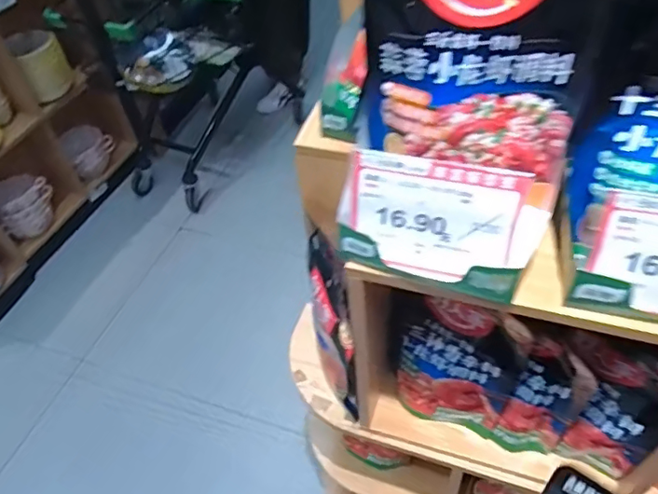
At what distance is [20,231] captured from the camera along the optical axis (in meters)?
2.039

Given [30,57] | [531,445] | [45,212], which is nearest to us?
[531,445]

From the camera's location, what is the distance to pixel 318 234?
2.336ft

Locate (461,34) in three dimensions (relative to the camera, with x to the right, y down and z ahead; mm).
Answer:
(104, -167, 415)

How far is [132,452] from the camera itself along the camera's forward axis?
1694 millimetres

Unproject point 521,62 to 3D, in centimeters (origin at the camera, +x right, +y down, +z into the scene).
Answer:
(15.3, -14.7, 42.2)

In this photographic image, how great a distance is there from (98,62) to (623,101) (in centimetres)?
217.4

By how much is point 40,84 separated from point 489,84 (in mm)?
2036

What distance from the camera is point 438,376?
699mm

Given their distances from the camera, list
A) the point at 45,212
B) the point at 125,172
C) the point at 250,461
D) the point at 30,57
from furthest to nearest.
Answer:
the point at 125,172
the point at 45,212
the point at 30,57
the point at 250,461

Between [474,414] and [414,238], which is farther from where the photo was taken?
[474,414]

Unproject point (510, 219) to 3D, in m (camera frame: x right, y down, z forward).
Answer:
(0.149, -0.023, 0.435)

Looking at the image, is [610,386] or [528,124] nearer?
[528,124]

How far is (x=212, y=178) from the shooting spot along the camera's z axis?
253.3 centimetres

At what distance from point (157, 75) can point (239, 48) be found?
452mm

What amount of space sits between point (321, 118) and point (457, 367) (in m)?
0.364

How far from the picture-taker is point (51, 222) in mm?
2124

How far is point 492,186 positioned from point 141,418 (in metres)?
1.627

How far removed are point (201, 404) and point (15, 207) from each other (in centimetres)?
104.5

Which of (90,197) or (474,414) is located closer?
(474,414)

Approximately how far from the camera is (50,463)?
5.401 ft

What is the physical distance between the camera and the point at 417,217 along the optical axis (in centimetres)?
46.3

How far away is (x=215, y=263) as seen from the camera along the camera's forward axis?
227.9 centimetres
